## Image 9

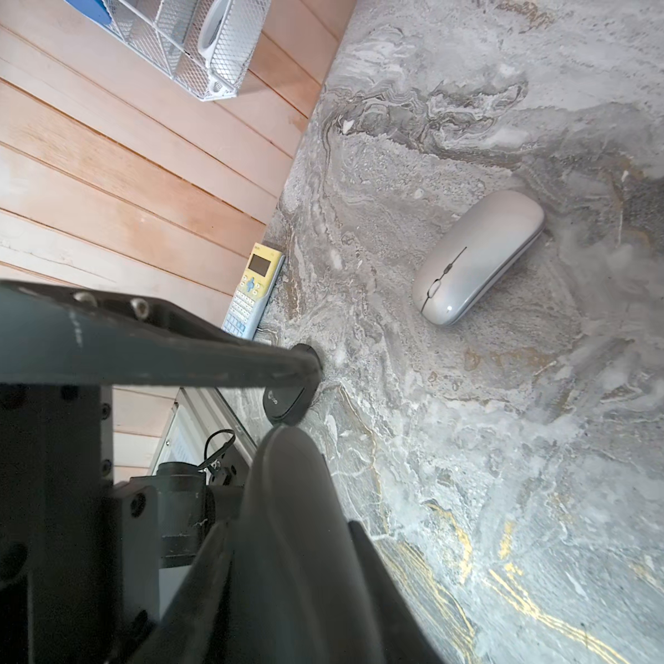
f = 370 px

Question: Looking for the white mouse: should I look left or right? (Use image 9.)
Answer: right

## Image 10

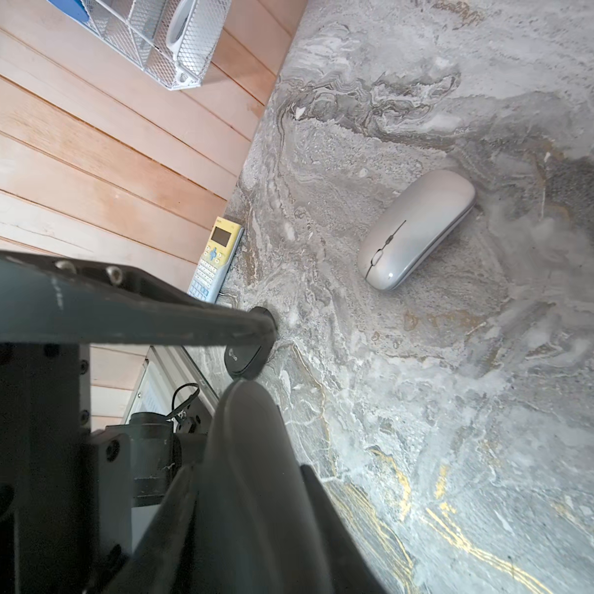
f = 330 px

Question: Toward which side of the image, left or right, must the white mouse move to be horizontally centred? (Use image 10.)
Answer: left

